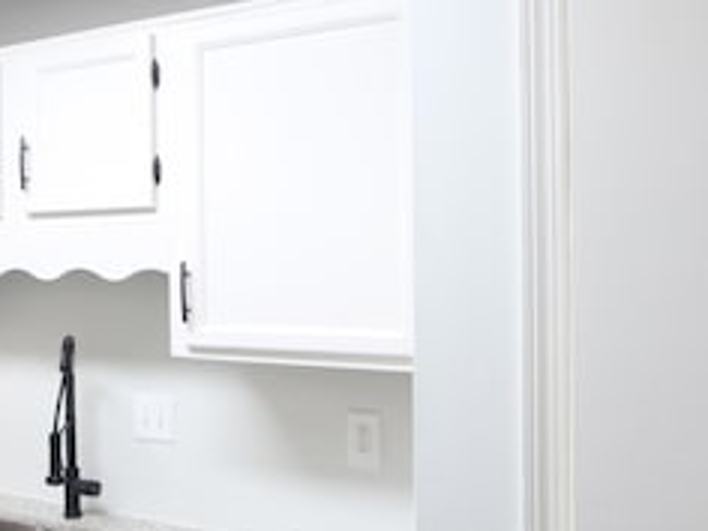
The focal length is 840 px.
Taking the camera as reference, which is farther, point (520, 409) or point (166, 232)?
point (166, 232)

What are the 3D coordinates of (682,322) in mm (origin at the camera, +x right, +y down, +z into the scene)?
(425, 79, 1280)

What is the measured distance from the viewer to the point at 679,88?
1.28 m

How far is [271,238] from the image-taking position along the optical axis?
5.95 feet

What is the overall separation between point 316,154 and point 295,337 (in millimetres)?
386

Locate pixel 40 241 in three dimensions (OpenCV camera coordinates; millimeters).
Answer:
(-812, -63, 2050)

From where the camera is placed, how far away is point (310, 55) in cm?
177

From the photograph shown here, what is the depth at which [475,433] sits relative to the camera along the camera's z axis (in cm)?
136

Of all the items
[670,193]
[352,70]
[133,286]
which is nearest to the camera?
[670,193]

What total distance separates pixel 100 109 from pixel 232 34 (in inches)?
15.2

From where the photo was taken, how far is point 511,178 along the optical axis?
4.38 feet

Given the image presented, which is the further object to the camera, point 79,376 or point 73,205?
point 79,376

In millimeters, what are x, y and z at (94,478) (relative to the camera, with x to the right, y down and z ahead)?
(-771, 633, 2374)

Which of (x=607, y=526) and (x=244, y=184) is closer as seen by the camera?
(x=607, y=526)

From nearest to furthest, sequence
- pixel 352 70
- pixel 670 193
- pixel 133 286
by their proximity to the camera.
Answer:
pixel 670 193, pixel 352 70, pixel 133 286

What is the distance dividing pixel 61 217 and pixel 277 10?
0.74m

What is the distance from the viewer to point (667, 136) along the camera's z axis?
1285 mm

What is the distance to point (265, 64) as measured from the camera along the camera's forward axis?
180cm

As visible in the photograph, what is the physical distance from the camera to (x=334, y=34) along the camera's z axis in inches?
69.0

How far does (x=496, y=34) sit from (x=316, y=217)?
571 millimetres

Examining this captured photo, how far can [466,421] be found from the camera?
136 cm

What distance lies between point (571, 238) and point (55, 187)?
4.17 ft

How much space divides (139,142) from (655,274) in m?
1.14
